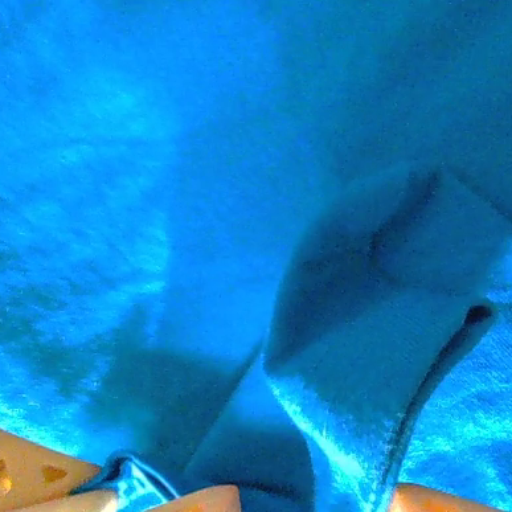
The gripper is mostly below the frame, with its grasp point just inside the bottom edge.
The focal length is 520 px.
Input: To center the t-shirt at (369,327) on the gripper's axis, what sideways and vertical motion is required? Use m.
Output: The gripper should go 0.011 metres to the right and 0.026 metres up.
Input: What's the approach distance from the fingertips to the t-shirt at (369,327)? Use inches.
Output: About 0.9 inches, forward only.
